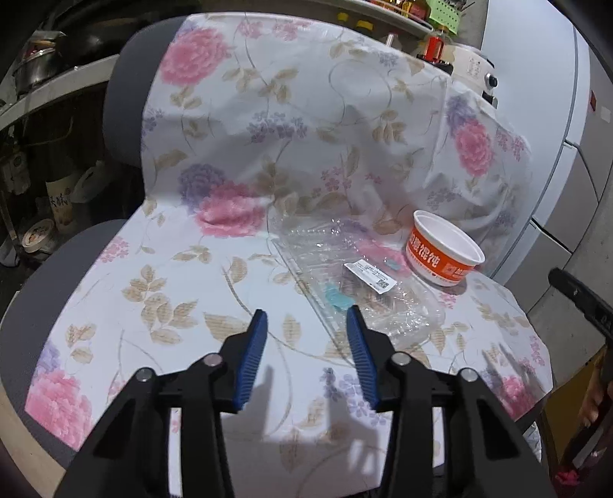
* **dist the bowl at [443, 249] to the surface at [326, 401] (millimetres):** 255
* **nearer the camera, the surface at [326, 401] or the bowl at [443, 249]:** surface at [326, 401]
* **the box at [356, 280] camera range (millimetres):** 296
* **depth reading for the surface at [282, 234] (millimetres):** 366
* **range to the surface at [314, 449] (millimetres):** 129
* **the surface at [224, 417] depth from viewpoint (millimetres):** 136
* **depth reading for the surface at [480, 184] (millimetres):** 349
